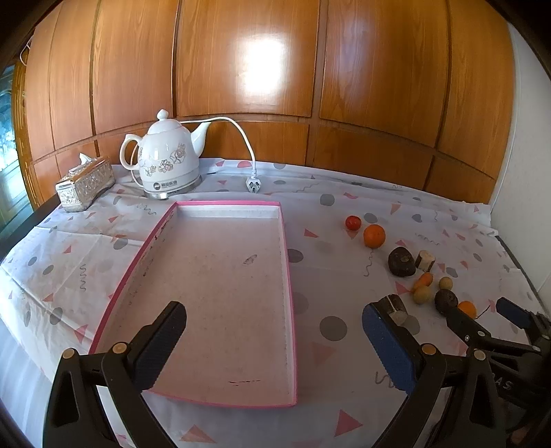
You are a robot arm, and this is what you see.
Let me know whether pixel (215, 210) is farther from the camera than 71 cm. no
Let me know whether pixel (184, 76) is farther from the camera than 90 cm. no
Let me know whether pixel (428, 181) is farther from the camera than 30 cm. yes
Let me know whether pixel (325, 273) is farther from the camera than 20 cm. yes
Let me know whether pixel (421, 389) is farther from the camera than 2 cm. yes
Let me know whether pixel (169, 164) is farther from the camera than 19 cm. yes
